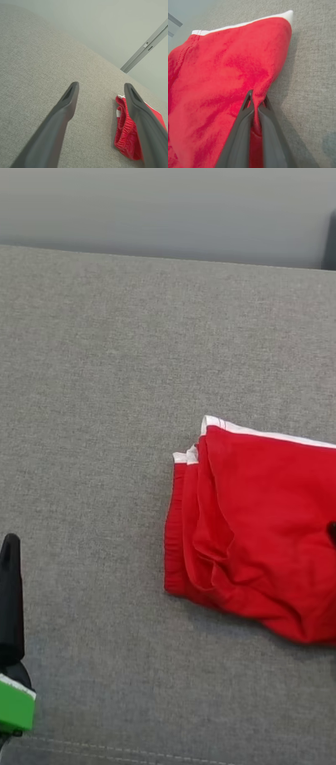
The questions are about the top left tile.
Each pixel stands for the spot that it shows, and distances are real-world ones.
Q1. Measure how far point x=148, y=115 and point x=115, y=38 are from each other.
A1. 26.1 in

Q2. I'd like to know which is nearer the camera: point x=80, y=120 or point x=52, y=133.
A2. point x=52, y=133

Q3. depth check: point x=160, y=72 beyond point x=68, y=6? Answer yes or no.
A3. yes

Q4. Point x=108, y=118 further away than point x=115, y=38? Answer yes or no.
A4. no

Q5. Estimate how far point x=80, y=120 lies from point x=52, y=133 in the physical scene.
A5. 5.6 in

